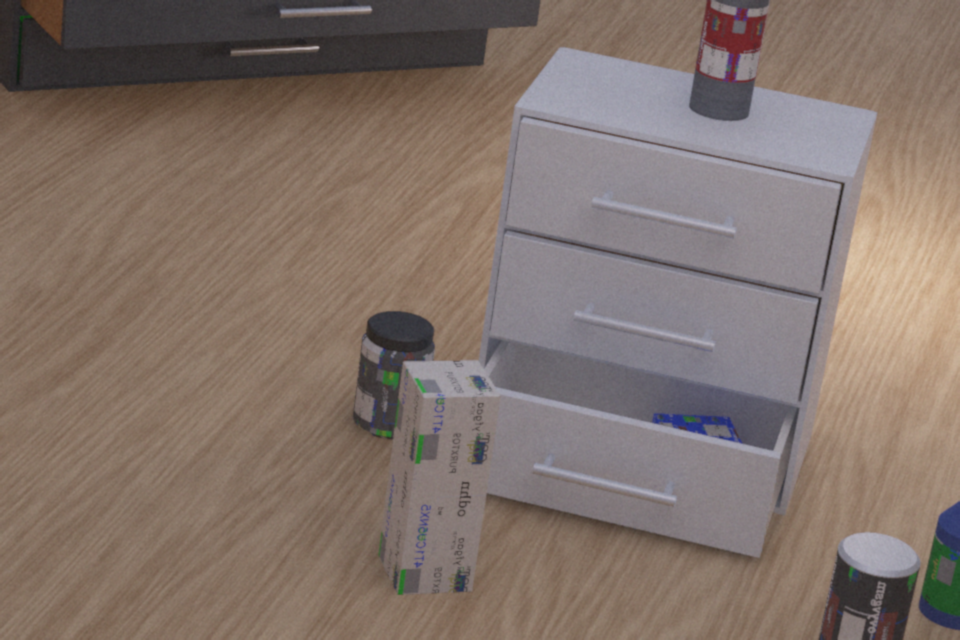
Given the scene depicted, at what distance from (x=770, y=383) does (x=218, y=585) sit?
0.58 meters

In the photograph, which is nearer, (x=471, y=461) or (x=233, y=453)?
(x=471, y=461)

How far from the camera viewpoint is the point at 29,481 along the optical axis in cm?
247.7

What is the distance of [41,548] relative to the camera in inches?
93.29

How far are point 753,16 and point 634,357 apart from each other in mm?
350

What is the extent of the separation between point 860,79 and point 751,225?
4.704ft

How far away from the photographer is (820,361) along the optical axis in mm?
2618

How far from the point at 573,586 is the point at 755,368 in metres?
0.29

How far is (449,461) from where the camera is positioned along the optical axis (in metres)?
2.33

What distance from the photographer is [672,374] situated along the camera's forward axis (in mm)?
2567

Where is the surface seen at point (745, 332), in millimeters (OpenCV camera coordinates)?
(256, 12, 2530)

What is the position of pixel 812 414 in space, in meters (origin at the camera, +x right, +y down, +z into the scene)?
(0.342, 0.097, 2.701)

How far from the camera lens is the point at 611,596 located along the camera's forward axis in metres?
2.42

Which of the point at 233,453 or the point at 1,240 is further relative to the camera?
the point at 1,240

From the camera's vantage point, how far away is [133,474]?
8.249ft

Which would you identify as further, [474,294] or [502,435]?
[474,294]

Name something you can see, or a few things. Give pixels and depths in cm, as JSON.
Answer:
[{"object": "jar", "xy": [385, 365], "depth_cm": 260.7}]

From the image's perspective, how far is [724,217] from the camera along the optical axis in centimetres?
249.0
